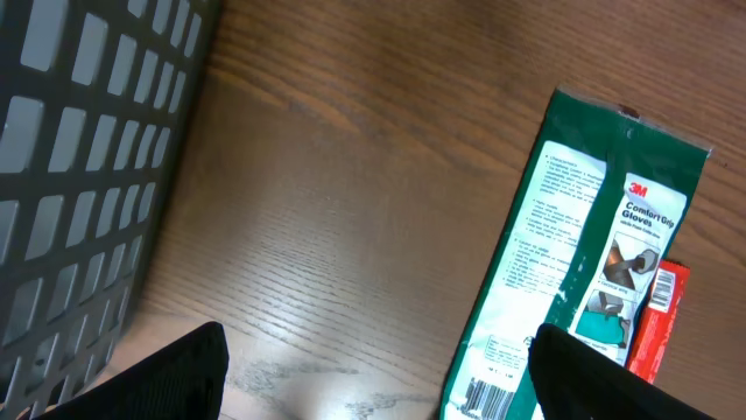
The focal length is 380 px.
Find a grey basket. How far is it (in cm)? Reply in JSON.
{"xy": [101, 57], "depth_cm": 15.2}
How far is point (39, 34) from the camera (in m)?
0.120
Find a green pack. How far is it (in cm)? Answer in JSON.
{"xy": [607, 187], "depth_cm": 29.0}
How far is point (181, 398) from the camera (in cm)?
7.8
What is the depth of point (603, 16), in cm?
29.1
